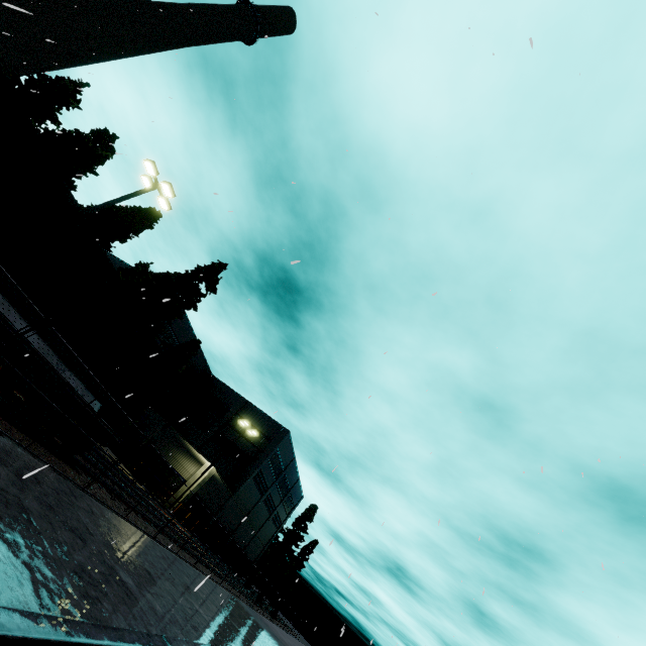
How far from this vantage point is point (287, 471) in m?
48.7

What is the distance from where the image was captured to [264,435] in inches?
1687

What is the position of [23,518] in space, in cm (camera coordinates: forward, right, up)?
(484, -448, -292)

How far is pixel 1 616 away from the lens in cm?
291

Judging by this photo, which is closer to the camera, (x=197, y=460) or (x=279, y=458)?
(x=197, y=460)

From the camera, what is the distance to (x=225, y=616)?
12758 mm

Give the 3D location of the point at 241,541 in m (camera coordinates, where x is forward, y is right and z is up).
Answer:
(45.34, -11.41, -30.68)

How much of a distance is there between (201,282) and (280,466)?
104ft

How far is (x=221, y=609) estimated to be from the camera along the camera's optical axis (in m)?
13.3

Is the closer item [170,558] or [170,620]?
[170,620]

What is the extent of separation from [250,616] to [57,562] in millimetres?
21786

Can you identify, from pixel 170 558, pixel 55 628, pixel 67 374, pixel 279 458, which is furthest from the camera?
pixel 279 458

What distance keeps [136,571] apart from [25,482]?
3.39 meters

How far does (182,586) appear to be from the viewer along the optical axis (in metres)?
10.3

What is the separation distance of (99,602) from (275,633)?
94.3 ft

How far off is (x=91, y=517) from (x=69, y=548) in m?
3.06

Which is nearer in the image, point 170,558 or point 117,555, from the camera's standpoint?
point 117,555

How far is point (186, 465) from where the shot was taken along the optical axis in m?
32.2

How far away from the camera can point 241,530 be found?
43.8 m

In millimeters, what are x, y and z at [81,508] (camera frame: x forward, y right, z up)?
(7750, -5800, -4444)

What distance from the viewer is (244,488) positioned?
39500mm

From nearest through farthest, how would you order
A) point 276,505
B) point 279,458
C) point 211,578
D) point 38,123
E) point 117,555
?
point 117,555 → point 211,578 → point 38,123 → point 279,458 → point 276,505

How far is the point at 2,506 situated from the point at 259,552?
6046 centimetres
